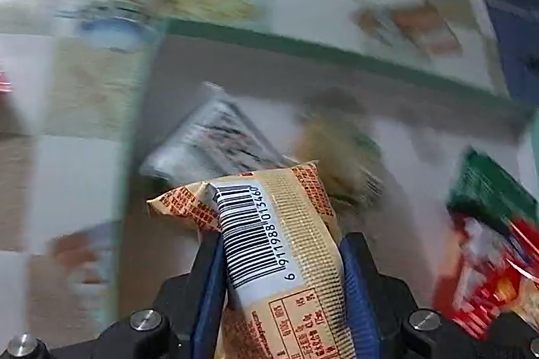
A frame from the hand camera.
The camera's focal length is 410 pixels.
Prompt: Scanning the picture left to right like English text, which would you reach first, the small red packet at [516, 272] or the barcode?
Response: the barcode

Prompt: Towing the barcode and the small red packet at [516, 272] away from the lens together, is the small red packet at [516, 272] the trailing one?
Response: no

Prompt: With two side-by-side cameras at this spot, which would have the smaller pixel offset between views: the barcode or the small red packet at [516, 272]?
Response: the small red packet

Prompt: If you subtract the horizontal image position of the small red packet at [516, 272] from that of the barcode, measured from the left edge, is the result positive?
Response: no

